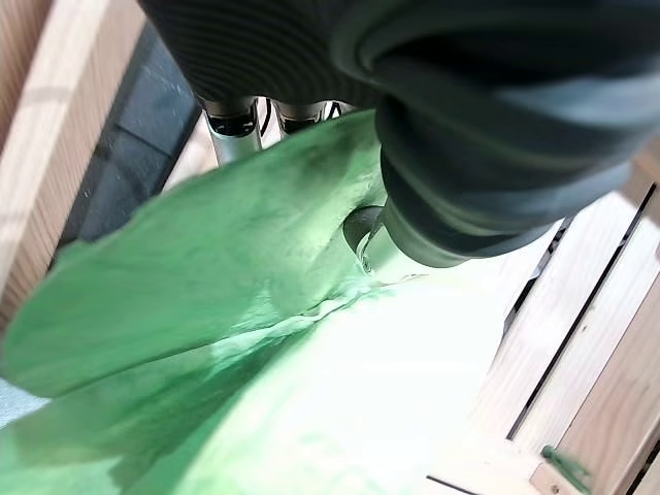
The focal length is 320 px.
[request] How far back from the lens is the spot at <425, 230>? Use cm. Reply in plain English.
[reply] 9.0 cm from the camera.
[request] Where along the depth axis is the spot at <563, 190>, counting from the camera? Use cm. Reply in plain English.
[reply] I'd estimate 6.6 cm.
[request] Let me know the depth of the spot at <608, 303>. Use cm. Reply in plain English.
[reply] About 40.0 cm from the camera.
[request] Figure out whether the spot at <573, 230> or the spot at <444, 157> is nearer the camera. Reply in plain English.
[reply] The spot at <444, 157> is the nearer one.
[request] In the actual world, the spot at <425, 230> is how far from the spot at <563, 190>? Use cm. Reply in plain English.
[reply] I get 3.2 cm.
